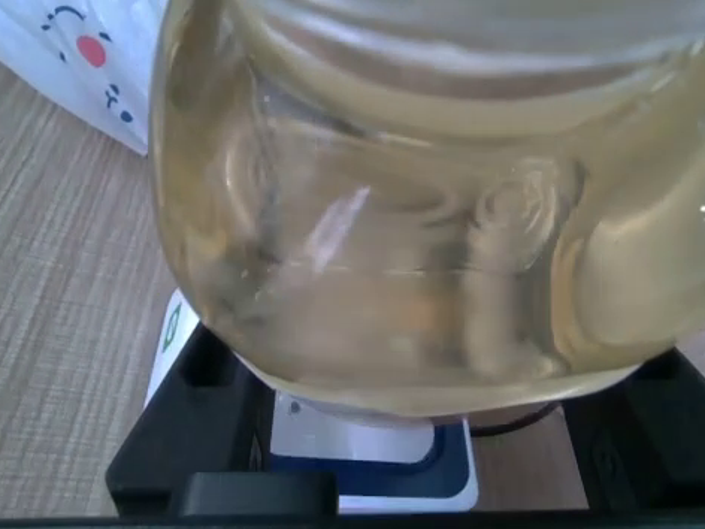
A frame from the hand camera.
**Estimate the distance from the camera to the spot at pixel column 50, row 492. Roughly is fine.**
Approx. 15 cm.

**Of the spot at pixel column 58, row 81 and the spot at pixel column 2, row 492, which has the smaller depth?**
The spot at pixel column 2, row 492.

**Estimate depth: the spot at pixel column 23, row 65. Roughly is fine.**
Approx. 23 cm.

**Work out how far the spot at pixel column 493, row 455 is from the spot at pixel column 87, row 35. Roughly is fine.**
Approx. 29 cm.

**Which object has the greater depth, the spot at pixel column 493, row 455 or the spot at pixel column 12, row 97?**
The spot at pixel column 493, row 455.

**how far is the spot at pixel column 12, row 97 from the spot at pixel column 50, row 492 in real life
Roughly is fine.**
Approx. 17 cm.

**Can you tell how far the spot at pixel column 87, row 35 is from the camera? Roughly is fine.**
Approx. 23 cm.

